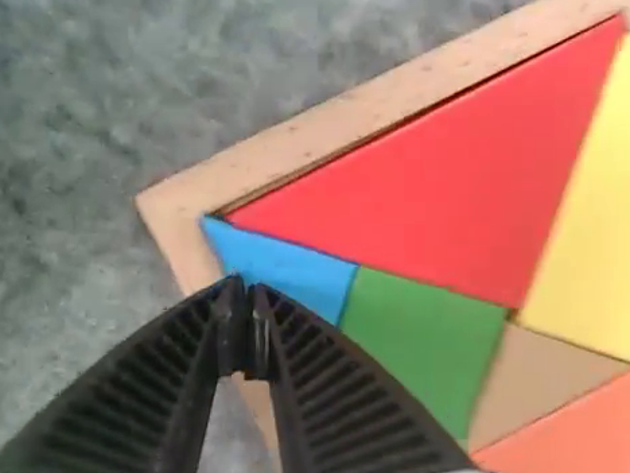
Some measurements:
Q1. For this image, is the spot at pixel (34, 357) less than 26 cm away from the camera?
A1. Yep.

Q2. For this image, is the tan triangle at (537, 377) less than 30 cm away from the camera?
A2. Yep.

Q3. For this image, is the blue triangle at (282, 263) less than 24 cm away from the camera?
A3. Yep.

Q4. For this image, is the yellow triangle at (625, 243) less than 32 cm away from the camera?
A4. Yep.

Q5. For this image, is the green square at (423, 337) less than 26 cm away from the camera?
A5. Yep.

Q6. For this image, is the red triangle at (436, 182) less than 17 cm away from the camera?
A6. Yep.

